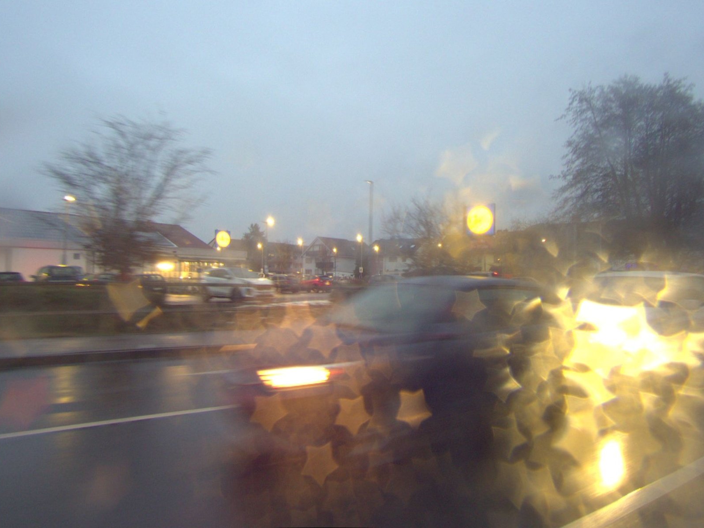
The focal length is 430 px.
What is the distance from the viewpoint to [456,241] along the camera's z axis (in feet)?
77.1

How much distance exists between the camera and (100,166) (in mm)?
13991

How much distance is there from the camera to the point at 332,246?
2366 inches

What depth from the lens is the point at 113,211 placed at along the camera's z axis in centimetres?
1491

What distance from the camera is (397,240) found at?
2620 centimetres

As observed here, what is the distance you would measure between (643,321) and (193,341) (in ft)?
24.8

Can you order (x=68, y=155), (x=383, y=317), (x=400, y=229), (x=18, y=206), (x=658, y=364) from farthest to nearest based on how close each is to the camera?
(x=400, y=229)
(x=18, y=206)
(x=68, y=155)
(x=658, y=364)
(x=383, y=317)

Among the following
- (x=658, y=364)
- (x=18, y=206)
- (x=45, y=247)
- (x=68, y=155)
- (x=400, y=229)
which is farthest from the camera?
(x=45, y=247)

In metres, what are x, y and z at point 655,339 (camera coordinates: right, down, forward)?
(4.14, 0.99, 6.15)

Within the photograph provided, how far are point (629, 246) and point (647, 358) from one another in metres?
34.2

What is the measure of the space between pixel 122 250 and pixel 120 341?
8.32 m

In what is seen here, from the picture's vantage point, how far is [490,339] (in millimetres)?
3956

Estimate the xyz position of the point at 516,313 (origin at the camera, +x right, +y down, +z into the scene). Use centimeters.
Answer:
(174, 50, 470)

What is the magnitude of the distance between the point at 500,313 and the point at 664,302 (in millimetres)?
3818

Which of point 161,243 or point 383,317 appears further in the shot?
point 161,243

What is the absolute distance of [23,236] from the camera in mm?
35439

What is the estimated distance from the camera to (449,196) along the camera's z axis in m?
24.8

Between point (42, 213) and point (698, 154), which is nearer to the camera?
point (42, 213)

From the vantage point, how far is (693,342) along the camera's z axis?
6722 mm

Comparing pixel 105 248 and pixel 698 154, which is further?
pixel 698 154

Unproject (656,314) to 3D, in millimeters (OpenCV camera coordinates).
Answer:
(4135, 666, 6144)

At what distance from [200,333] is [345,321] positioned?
7.01 meters

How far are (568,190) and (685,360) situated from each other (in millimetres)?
32163
